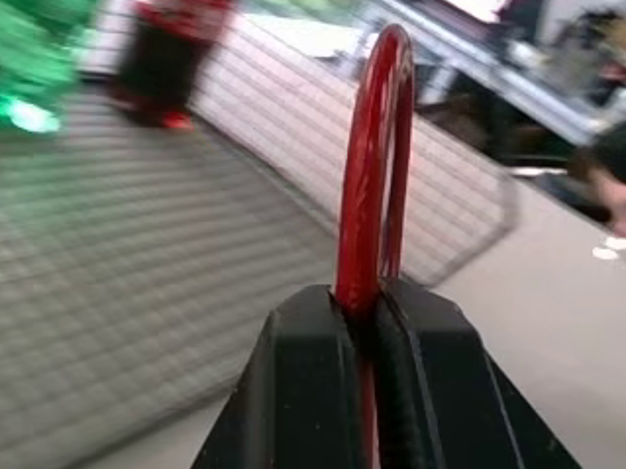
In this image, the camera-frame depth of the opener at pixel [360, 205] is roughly 9.1 centimeters.
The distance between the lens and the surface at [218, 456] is 6.8 centimeters.
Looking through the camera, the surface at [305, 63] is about 70.4 centimeters away.
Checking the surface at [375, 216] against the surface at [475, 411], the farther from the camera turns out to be the surface at [375, 216].
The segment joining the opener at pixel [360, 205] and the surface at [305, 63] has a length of 63.2 centimeters.
